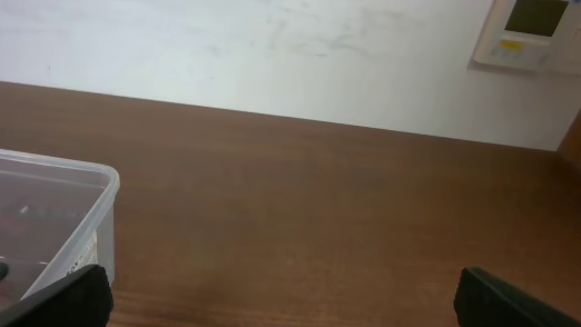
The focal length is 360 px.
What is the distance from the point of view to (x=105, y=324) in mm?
94

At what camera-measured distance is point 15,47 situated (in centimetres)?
54.8

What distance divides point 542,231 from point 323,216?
27.8 cm

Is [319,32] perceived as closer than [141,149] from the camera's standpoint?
No

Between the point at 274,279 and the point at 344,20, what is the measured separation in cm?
41.1

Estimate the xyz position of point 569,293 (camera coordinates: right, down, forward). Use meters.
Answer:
(0.277, 0.129, 0.369)

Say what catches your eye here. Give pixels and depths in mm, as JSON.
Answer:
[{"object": "small wall panel", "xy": [533, 26], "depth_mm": 560}]

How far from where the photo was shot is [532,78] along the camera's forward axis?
61.1 cm

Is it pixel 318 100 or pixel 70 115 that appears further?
pixel 318 100

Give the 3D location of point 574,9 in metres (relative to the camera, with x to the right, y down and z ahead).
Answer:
(0.433, -0.235, 0.551)

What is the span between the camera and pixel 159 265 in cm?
31.2

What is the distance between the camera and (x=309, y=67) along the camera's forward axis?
0.589 metres

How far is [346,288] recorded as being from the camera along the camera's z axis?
0.326m

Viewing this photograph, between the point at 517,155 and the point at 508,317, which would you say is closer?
the point at 508,317

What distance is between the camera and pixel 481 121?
64.9 centimetres

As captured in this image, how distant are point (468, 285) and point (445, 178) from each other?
47.3 cm

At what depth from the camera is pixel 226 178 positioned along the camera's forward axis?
0.440 meters

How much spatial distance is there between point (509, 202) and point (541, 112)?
250 millimetres
